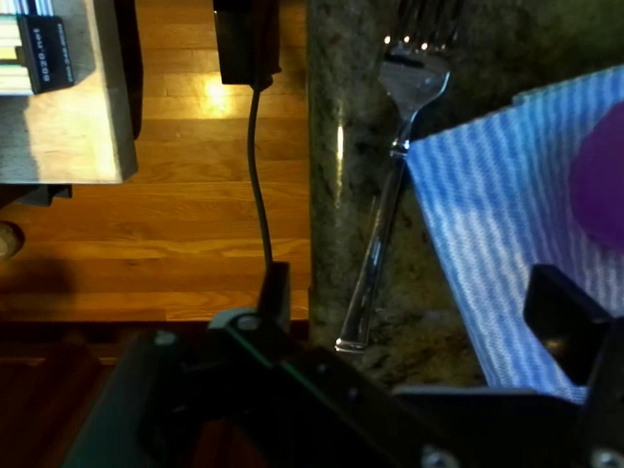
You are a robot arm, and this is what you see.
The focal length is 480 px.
more distant: the counter at (418, 312) or the cloth at (490, 208) - The counter.
3D dist pixel (465, 234) to the cloth at (490, 208) - 15 mm.
depth reading for the fork at (391, 188) - 216 mm.
further back: pixel (13, 209) or pixel (465, 234) - Pixel (13, 209).
camera range to pixel (162, 353) - 105 mm.
pixel (49, 266) camera distance - 1330 mm.
pixel (520, 361) camera range - 214 mm.
pixel (597, 322) z-depth - 124 mm.
